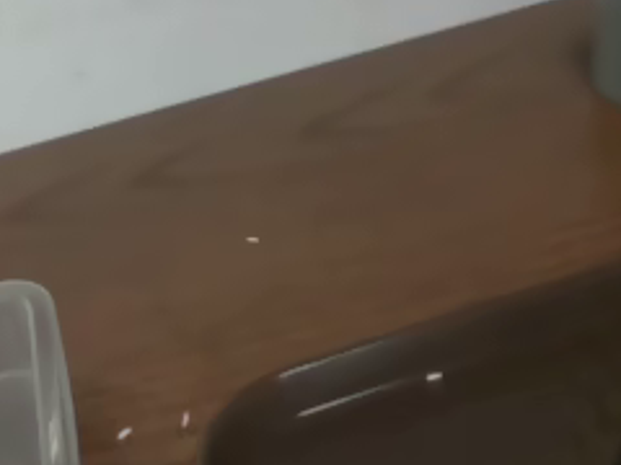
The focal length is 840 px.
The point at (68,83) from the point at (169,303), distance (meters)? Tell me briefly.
Straight-line distance, the point at (68,83) to the point at (169,303): 0.244m.

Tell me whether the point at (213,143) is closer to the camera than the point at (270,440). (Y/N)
N

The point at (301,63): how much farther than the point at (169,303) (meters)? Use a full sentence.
The depth gap between the point at (169,303) and the farther point at (301,63) is 0.216m.

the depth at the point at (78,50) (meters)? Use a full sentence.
The point at (78,50) sits 0.579m from the camera.

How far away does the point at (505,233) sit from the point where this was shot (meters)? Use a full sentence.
The camera is separated from the point at (505,233) by 0.427m.

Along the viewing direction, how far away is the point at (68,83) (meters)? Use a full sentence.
Looking through the camera, the point at (68,83) is about 0.588m away.

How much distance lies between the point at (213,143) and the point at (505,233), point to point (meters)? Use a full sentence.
The Euclidean distance from the point at (213,143) to the point at (505,233) measures 0.215m.

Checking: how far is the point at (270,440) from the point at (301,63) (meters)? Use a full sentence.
A string stretched from the point at (270,440) to the point at (301,63) would measure 0.370m.

